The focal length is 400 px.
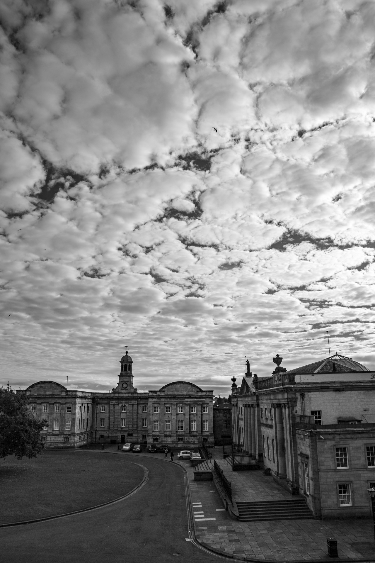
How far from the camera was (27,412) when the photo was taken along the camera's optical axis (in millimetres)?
55188

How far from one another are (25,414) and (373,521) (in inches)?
1645

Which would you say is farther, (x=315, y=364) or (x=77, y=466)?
(x=77, y=466)

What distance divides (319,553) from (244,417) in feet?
119

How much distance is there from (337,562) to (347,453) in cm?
962

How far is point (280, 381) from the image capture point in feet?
141

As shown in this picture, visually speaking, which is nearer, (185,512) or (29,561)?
(29,561)

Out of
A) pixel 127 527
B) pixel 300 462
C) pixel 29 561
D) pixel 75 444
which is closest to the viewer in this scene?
pixel 29 561

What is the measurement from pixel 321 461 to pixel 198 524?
10702mm

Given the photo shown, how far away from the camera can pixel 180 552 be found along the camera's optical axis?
2483cm

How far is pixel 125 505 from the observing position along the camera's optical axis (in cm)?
3578

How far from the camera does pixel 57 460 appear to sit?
61.2 m

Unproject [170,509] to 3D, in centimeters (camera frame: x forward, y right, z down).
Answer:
(3459, -146, 1980)

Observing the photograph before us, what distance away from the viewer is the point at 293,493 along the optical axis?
3491 cm

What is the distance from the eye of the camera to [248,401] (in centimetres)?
5688

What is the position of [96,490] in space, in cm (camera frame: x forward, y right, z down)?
(4109, -942, 2158)

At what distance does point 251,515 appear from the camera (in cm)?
3141

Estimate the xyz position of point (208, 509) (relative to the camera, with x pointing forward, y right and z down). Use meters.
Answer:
(34.22, 1.78, 19.58)

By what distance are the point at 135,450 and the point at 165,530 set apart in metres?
47.6

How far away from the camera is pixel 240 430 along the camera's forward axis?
66250 millimetres

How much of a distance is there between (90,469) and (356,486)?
117 feet

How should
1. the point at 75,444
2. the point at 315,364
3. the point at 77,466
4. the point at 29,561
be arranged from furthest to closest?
the point at 75,444 > the point at 77,466 > the point at 315,364 > the point at 29,561
